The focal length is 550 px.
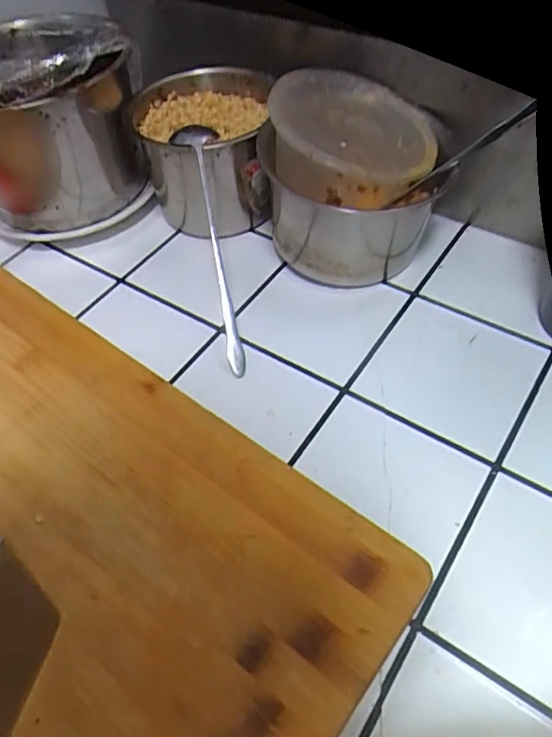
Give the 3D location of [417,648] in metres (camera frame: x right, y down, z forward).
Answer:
(0.067, 0.132, 0.261)

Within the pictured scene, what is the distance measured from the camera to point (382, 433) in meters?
0.33

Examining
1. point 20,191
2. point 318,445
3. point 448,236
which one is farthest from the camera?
point 20,191

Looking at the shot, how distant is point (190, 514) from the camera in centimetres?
28.8

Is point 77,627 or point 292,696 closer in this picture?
point 292,696

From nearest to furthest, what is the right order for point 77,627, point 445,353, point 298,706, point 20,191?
point 298,706 < point 77,627 < point 445,353 < point 20,191

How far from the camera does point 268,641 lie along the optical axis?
24.7 cm

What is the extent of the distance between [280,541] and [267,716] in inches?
2.91

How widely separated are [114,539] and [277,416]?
0.12 meters

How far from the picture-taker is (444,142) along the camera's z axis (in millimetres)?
392

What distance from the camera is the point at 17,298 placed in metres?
0.39

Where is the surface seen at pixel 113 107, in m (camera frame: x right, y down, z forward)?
(-0.123, -0.198, 0.421)

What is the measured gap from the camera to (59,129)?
395mm

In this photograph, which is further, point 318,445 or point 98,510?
point 318,445

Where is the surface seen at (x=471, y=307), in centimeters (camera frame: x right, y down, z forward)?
(13.9, -4.4, 39.4)

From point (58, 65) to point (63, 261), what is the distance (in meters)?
0.14

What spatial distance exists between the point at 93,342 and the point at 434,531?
0.24 m

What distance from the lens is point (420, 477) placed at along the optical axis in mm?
314

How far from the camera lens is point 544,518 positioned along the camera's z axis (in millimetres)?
298

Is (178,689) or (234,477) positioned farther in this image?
(234,477)

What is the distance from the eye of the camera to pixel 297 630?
0.817ft

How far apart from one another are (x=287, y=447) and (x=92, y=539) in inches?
4.68

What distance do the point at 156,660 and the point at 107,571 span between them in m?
0.05
